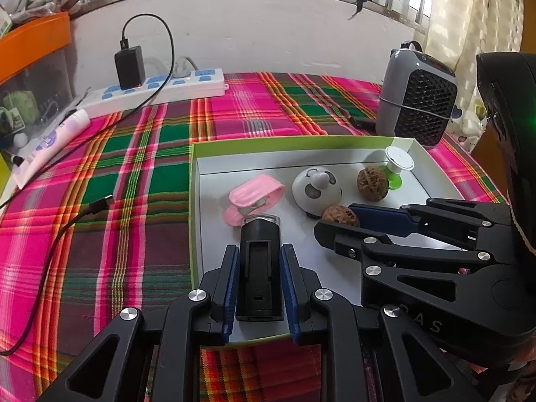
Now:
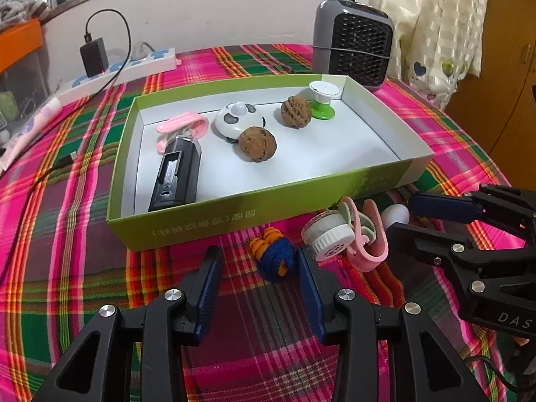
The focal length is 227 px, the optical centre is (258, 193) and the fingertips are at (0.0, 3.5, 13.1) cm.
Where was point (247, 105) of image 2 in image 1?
[328, 174]
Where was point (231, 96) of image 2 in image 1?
[302, 154]
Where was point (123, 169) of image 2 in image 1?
[196, 248]
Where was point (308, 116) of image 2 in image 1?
[385, 192]
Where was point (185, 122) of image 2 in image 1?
[263, 194]
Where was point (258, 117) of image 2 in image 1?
[337, 189]
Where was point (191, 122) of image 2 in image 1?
[268, 193]
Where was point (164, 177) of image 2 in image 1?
[251, 273]
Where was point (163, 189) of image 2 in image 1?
[254, 293]
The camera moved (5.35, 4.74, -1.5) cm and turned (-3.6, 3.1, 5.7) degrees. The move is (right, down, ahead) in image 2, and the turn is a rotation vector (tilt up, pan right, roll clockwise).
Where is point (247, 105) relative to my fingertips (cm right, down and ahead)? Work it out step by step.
Same point in image 1: (328, 174)
Lens distortion: small
Corrected for the turn = (328, 174) rotated by (3.6, -3.1, -5.7) degrees = (312, 154)
Shift in x = 312 - 247 = 65 px
Pixels from centre = 312 - 258 = 54 px
Depth = (focal length * move right - pixels from centre * move ahead) / shift = (227 * 5.35 - 54 * (-1.5)) / 65 = (1214.45 - (-81)) / 65 = 1295.45 / 65 = 19.9 cm
Right of the camera ≈ -1.1 cm
Down from the camera ≈ -8.1 cm
Offset = (right, down, depth) - fingertips = (-1.1, -8.1, 19.9) - (0.0, 3.5, 13.1) = (-1.1, -11.6, 6.8) cm
Between the fingers? no
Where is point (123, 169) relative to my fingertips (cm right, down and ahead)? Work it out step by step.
Same point in image 1: (196, 248)
Lens distortion: too large to triangulate
Depth ≈ 13.4 cm
Right of the camera ≈ -9.2 cm
Down from the camera ≈ -1.6 cm
Offset = (right, down, depth) - fingertips = (-9.2, -1.6, 13.4) - (0.0, 3.5, 13.1) = (-9.2, -5.1, 0.3) cm
Between the fingers? no
